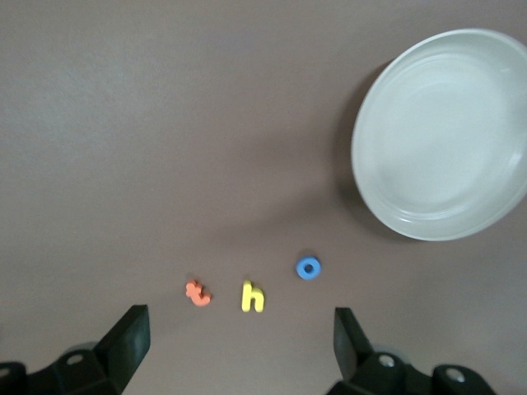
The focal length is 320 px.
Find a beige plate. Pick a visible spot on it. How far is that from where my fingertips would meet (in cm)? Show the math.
Where the fingertips would meet: at (244, 314), depth: about 16.4 cm
Beige plate: at (445, 135), depth: about 31.9 cm
Ahead = object depth - fingertip depth = 31.9 - 16.4 = 15.5 cm
Right of the fingertips: about 19.2 cm
Down from the fingertips: about -12.4 cm
Distance = sqrt(ahead^2 + right^2 + down^2) = sqrt(15.5^2 + 19.2^2 + (-12.4)^2) = 27.6 cm
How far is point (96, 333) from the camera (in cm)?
34.9
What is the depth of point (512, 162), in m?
0.326
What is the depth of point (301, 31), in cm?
28.4
